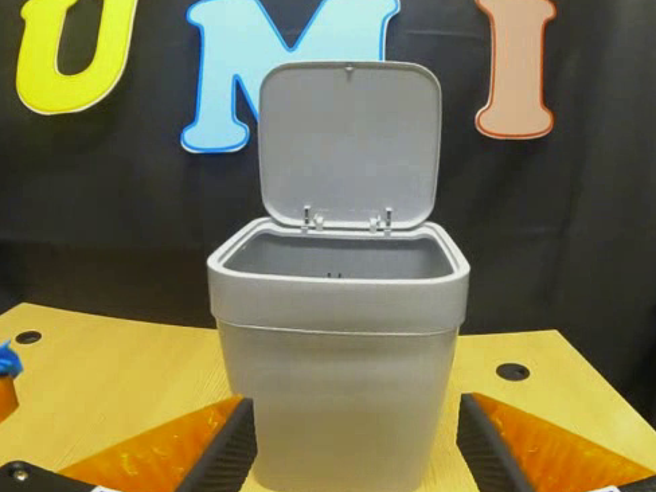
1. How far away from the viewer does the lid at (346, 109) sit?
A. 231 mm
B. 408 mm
B
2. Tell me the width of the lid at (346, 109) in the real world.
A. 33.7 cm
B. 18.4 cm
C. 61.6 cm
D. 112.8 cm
B
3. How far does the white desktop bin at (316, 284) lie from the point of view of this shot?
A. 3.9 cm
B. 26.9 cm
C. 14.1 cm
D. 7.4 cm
B
